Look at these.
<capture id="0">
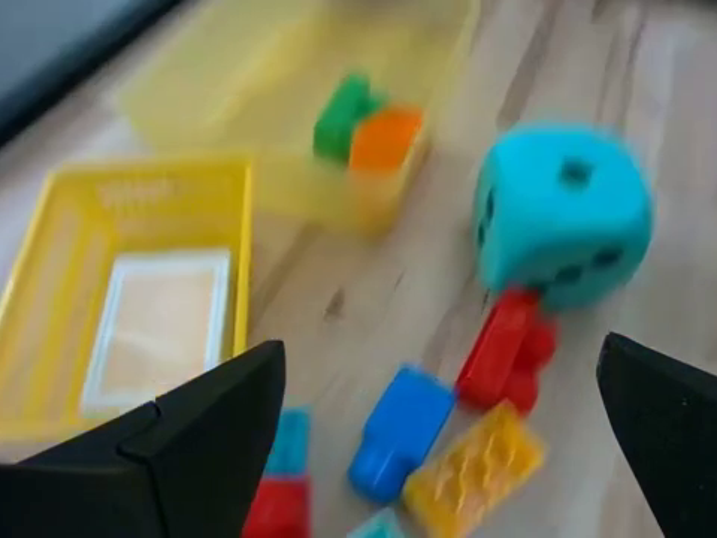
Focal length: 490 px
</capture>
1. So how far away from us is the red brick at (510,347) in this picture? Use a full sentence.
The red brick at (510,347) is at a depth of 0.252m.
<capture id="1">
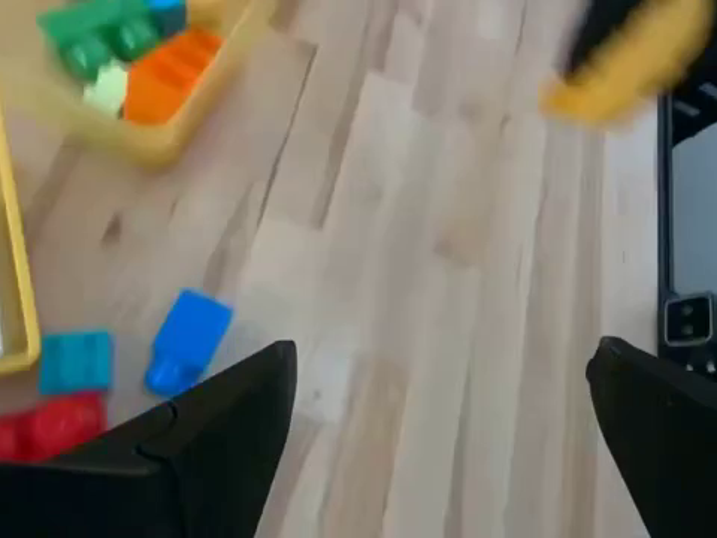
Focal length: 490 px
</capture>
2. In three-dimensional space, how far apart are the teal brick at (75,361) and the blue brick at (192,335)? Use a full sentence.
The real-world distance between the teal brick at (75,361) and the blue brick at (192,335) is approximately 0.061m.
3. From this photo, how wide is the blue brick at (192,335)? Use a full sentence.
The blue brick at (192,335) measures 0.032m across.
